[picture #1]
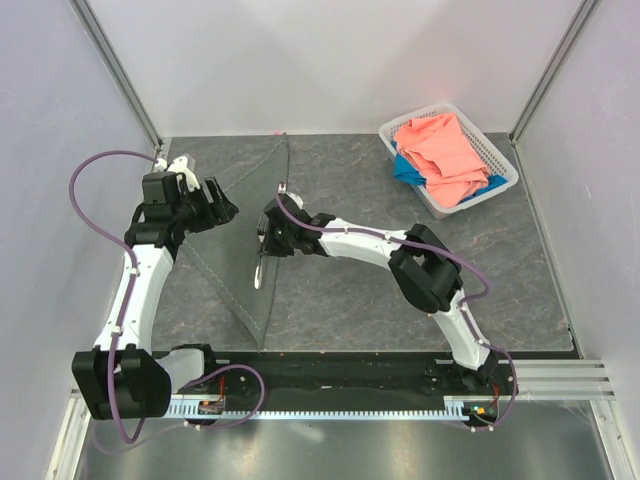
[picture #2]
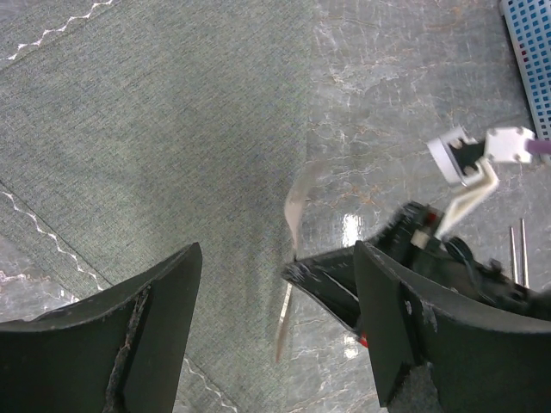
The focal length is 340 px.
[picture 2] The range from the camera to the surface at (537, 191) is 53.8 cm.
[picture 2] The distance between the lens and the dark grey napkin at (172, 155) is 31.4 cm.
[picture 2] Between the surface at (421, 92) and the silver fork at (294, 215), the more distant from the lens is the surface at (421, 92).
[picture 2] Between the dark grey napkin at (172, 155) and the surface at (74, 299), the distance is 15.0 cm.
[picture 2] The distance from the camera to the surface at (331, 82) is 38.3 cm.
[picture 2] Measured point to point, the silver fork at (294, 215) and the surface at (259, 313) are 10.8 cm apart.
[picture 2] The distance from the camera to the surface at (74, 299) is 28.3 cm.
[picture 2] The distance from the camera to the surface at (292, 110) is 36.2 cm.
